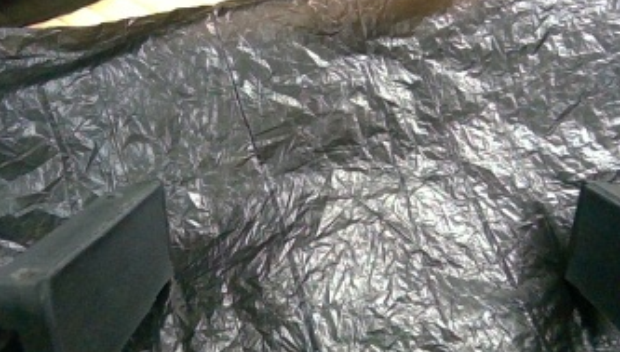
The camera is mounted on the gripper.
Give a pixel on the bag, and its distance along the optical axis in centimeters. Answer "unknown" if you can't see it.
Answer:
column 356, row 135, 11 cm
